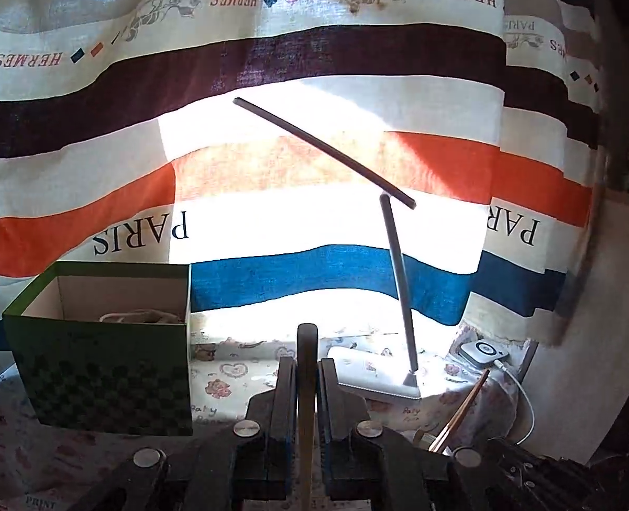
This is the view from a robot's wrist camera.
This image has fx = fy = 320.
- Which is the closer of the two, pixel (244, 76) or pixel (64, 254)?
- pixel (64, 254)
- Is it the case that pixel (469, 271) lies farther from the camera than pixel (76, 403)?
- yes
- Pick the farther one: pixel (545, 198) or pixel (186, 442).
- pixel (545, 198)
- Along the viewing direction, how far away is pixel (362, 369), in cm?
- approx. 38.6 centimetres
- Between pixel (76, 403) and pixel (186, 442), how far is it, in cm?
- approx. 12.8 centimetres
- What is the true 3D distance from pixel (545, 198) to pixel (362, 369), in cm?
- approx. 32.7 centimetres
